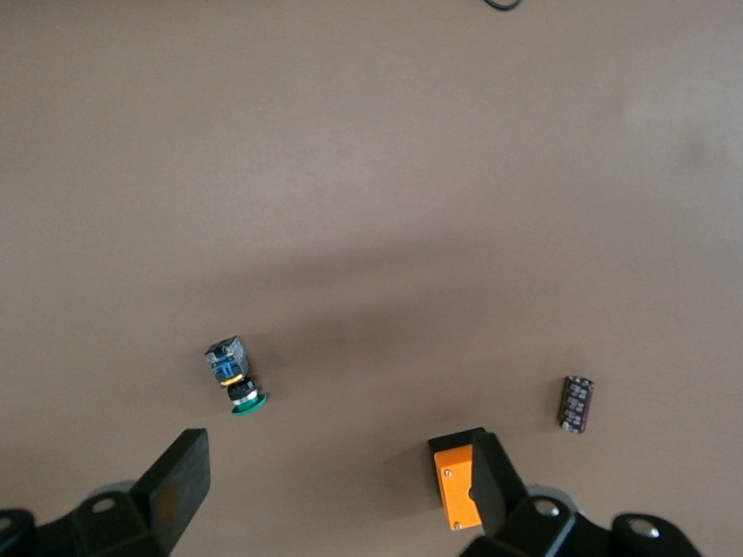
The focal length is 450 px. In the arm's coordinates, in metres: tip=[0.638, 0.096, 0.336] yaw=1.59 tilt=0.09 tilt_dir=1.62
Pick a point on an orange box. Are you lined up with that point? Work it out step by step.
Orange box: at (460, 480)
Spot straight below the gripper: (333, 300)
Gap right in the picture ≈ 0.132 m
Gap up in the picture ≈ -0.196 m
Picture right, in the arm's axes = (cos(yaw), sin(yaw)) = (cos(1.59), sin(1.59)) = (-0.019, 1.000)
Picture up, in the arm's axes = (-sin(yaw), cos(yaw)) = (-1.000, -0.019)
Move = gap right × picture right + gap up × picture up = 0.132 × (-0.019, 1.000) + (-0.196) × (-1.000, -0.019) = (0.193, 0.136) m
Target = tip + move = (0.638, 0.096) + (0.193, 0.136) = (0.831, 0.232) m
Length of the move = √(0.193² + 0.136²) = 0.236 m
Lined up (within 0.02 m)? 0.236 ≥ 0.02, so no
